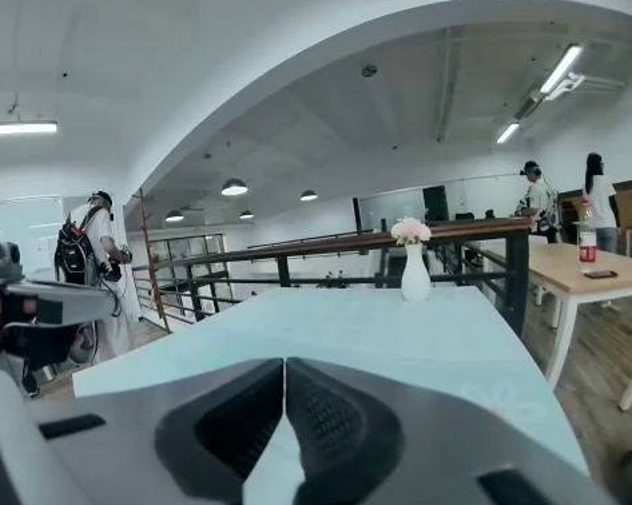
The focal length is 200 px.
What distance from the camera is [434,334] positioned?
1.492 feet

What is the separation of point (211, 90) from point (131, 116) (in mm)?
2376

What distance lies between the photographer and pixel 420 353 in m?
0.395

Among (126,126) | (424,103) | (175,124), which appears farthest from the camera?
(424,103)

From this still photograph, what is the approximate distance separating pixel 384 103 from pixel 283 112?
199.4cm

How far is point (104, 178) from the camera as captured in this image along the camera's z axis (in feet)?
7.338

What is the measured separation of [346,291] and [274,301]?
33.3 centimetres

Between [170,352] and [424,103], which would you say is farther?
[424,103]

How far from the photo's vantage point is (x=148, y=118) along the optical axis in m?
1.955

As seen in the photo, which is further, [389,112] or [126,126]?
[389,112]

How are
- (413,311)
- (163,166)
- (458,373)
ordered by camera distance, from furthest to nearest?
(163,166), (413,311), (458,373)

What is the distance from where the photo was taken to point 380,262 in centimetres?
543.3

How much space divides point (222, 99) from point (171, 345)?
168.3 centimetres

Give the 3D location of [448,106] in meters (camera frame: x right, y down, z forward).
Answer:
(2.770, -2.946, 3.309)

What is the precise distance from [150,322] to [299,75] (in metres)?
3.891

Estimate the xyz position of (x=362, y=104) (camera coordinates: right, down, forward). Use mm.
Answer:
(996, -2910, 3529)

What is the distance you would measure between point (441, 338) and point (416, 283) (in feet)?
0.863

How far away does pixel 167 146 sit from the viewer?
1.680 metres

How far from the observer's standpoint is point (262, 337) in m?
0.557

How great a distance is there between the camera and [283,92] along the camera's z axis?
289.6 cm

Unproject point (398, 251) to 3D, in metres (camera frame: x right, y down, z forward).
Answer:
(2.505, -0.029, 6.010)

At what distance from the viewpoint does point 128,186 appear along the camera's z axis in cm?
245.5

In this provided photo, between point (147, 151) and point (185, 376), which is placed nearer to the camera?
point (185, 376)
